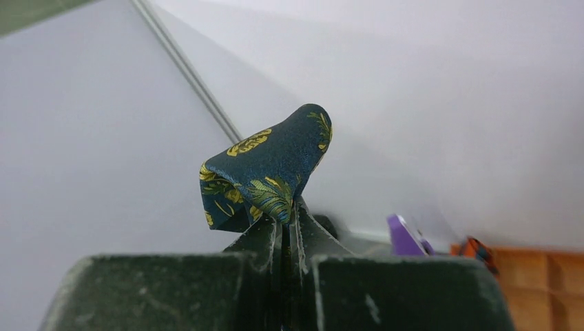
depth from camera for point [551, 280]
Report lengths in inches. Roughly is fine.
roughly 22in

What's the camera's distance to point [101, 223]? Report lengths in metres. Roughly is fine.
roughly 0.73m

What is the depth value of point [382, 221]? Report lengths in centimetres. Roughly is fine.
roughly 85cm

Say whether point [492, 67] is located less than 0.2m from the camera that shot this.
no

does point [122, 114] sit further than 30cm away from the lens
yes

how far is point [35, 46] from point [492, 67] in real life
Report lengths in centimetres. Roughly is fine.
roughly 93cm

